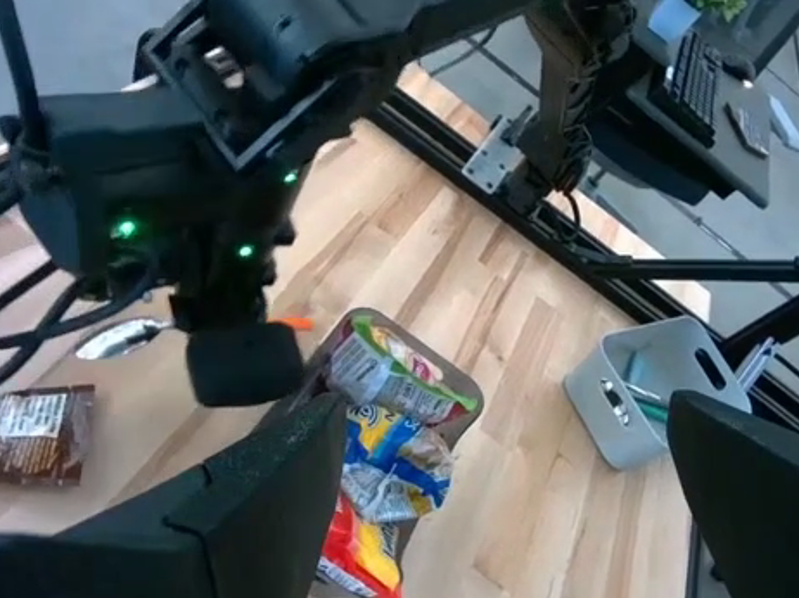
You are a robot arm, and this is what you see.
1. Estimate how much forward motion is left before the fingertips come level with the food packet at (4,434). [mm] No need to be exact. Digits only.
207
2. What's the lateral misalignment of the food packet at (4,434) relative to the jaws? [mm] No need to be exact. Digits only. Positive means right.
-299
3. Where does the food packet at (4,434) lie vertically with respect to the gripper's line of approach, according to the wrist camera? [mm] No need to be exact. Digits only. Use signs: + is down.
+135
